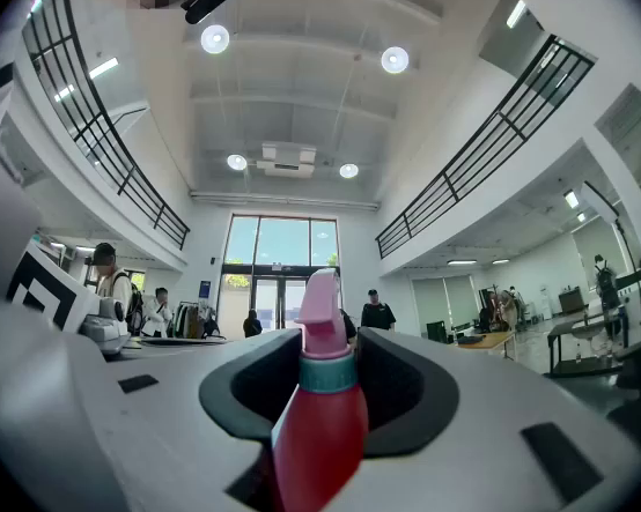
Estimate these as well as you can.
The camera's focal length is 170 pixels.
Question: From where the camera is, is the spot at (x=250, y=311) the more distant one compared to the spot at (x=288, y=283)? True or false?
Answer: False

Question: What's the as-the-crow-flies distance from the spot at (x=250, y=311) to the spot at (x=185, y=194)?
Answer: 3.30 metres

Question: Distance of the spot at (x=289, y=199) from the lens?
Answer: 4.22 metres

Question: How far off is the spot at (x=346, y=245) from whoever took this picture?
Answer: 4.42 metres

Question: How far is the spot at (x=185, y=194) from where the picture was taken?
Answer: 3.68 metres

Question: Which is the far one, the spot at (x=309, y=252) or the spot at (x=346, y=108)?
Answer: The spot at (x=309, y=252)

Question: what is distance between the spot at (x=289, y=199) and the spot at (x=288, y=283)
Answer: 2.07 metres

